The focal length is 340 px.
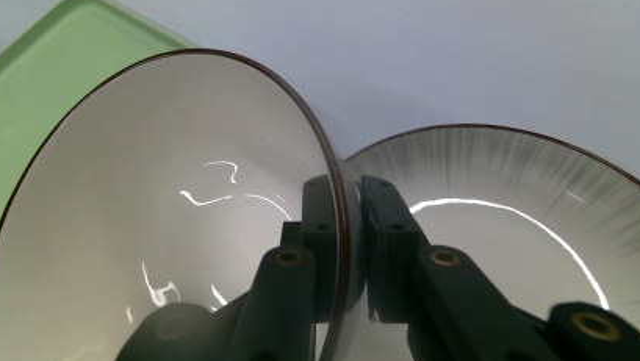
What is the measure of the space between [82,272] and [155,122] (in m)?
0.082

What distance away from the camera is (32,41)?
1.190ft

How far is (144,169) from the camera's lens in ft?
0.563

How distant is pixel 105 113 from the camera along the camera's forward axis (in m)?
0.155

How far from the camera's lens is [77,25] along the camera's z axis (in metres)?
0.358

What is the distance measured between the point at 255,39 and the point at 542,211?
0.242 m

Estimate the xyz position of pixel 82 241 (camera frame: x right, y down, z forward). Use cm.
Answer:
(-11.8, 3.0, 16.6)

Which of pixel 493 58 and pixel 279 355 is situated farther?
pixel 493 58

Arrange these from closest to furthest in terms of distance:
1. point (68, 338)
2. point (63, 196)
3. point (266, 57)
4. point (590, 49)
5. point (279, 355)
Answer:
point (279, 355), point (68, 338), point (63, 196), point (590, 49), point (266, 57)

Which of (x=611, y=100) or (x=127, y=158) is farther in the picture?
(x=611, y=100)

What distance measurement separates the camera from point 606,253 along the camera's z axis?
15.3cm

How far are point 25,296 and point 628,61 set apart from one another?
1.108 ft

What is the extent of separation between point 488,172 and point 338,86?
0.119 meters

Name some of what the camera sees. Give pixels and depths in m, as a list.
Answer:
- plate (501, 199): 0.174 m

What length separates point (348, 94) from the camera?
0.238m

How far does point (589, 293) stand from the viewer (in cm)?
15.3

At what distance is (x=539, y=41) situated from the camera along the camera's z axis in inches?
8.67

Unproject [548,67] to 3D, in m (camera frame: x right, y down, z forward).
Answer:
(0.141, -0.070, 0.211)
